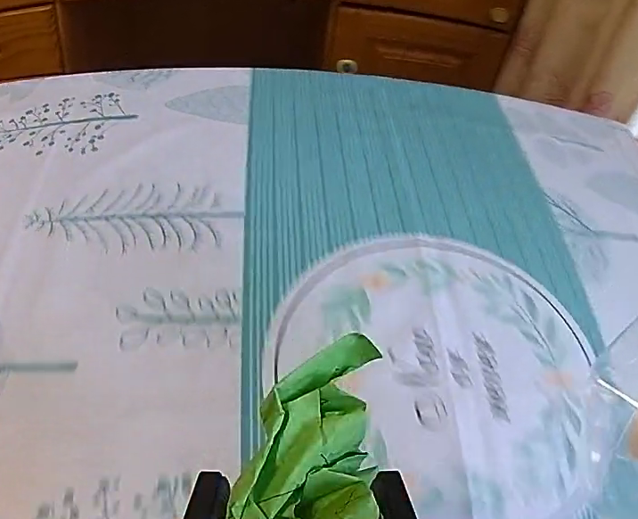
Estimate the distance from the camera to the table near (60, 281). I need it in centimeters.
~30.3 centimeters
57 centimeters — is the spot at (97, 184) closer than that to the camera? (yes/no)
Yes
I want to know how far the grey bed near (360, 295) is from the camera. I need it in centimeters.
Can't see any grey bed
